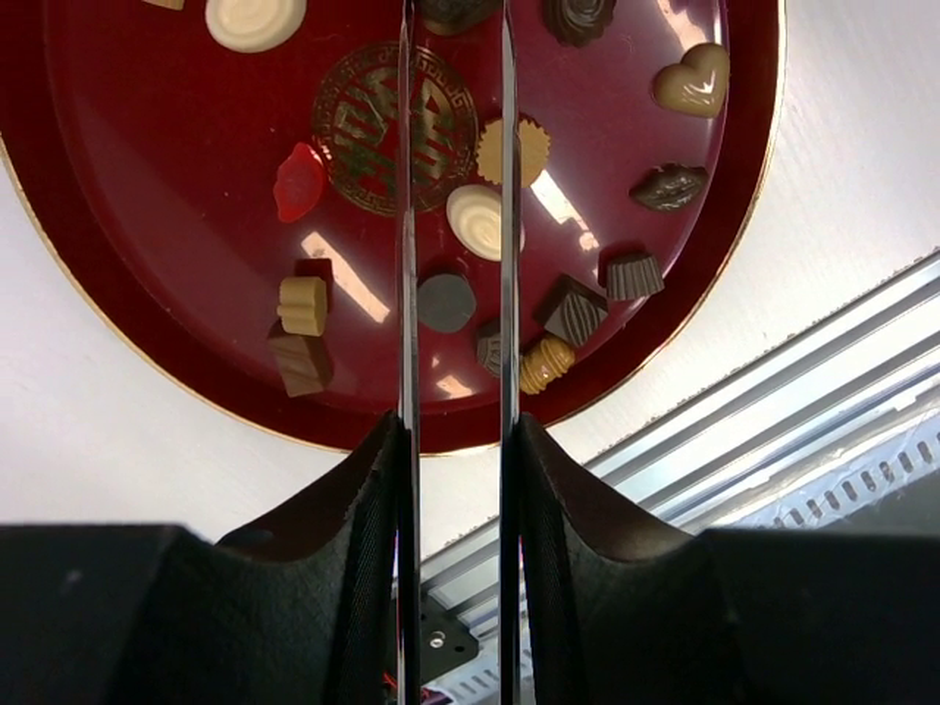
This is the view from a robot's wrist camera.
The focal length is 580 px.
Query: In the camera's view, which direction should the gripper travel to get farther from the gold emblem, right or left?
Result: right
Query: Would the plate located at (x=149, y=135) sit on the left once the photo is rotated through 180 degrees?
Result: no
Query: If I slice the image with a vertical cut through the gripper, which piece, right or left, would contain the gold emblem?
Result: left
